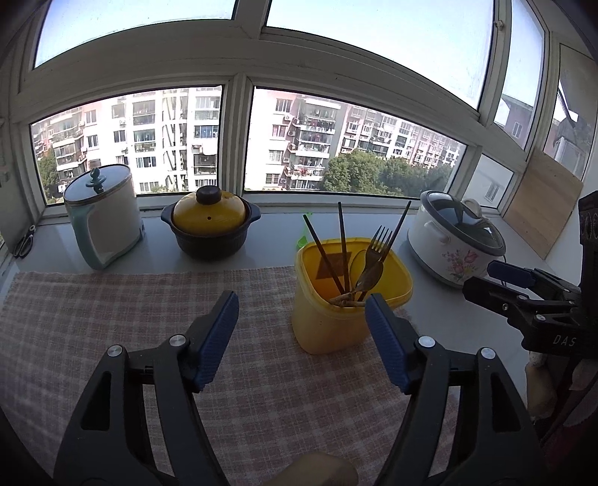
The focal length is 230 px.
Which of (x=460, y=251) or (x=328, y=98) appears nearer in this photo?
(x=460, y=251)

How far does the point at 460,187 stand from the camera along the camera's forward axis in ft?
2.589

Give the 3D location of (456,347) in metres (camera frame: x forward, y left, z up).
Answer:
(0.335, -0.305, -0.218)

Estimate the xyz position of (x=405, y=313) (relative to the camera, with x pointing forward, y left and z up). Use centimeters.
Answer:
(39.4, -20.2, -14.7)

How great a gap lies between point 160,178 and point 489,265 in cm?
67.5

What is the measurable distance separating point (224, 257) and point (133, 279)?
0.620 ft

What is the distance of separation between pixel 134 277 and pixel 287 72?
502 mm

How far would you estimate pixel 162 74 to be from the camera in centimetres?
31.2

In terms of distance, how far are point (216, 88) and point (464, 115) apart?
2.461 ft

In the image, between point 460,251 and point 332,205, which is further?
point 332,205

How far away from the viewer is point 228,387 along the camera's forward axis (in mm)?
247

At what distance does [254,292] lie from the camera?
1.266 ft

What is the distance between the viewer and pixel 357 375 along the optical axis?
11.41 inches

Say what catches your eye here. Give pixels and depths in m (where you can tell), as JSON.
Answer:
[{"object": "fork", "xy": [379, 239]}, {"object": "floral rice cooker", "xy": [456, 239], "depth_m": 0.404}, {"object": "wooden board", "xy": [542, 202]}, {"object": "spoon", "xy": [368, 279], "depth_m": 0.313}, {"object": "yellow plastic tub", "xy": [336, 322], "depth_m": 0.236}, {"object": "white-green kettle", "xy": [103, 217], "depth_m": 0.299}]

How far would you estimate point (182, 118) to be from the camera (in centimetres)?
43.5

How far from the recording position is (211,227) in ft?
1.228

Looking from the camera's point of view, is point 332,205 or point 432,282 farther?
point 332,205

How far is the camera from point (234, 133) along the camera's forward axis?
1.471 feet
